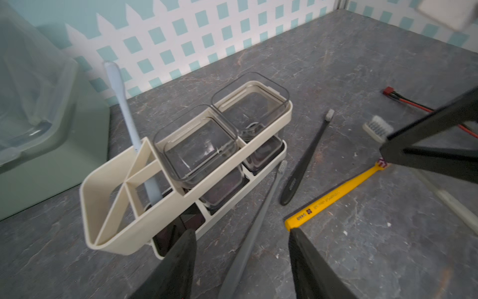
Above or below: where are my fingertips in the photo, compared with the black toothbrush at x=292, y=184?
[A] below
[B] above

[A] below

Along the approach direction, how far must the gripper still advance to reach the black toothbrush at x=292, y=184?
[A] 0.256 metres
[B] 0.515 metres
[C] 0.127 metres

[C] 0.127 metres

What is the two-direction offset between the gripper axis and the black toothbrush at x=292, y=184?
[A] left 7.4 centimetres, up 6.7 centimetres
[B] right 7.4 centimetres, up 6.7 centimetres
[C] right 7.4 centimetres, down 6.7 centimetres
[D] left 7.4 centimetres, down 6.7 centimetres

[C] right 7.4 centimetres, down 6.7 centimetres

